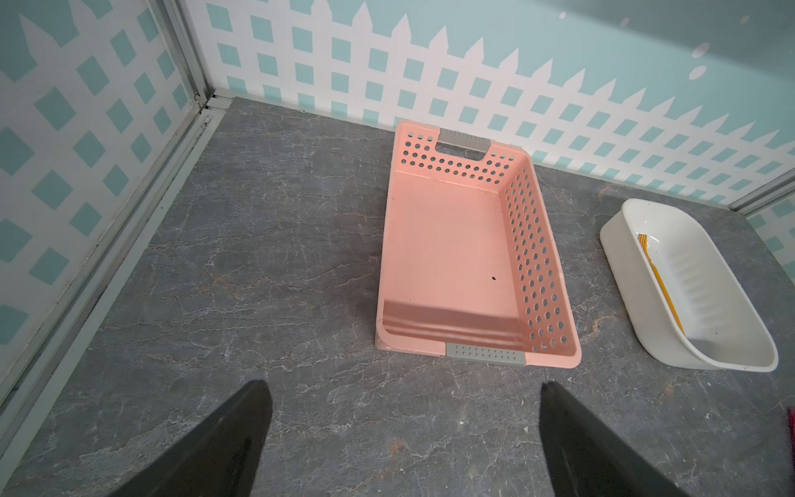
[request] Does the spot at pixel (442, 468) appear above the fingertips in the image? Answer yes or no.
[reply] No.
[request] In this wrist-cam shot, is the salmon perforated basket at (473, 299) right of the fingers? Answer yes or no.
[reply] yes
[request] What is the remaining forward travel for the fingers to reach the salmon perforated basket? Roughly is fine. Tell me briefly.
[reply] Roughly 239 millimeters.
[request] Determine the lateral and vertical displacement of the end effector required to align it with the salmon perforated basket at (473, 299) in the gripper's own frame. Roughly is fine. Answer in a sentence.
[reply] It's 99 millimeters to the right and 147 millimeters down.
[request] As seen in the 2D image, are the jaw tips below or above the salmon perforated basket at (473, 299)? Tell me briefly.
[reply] The jaw tips appear below the salmon perforated basket at (473, 299) in the 2D image.
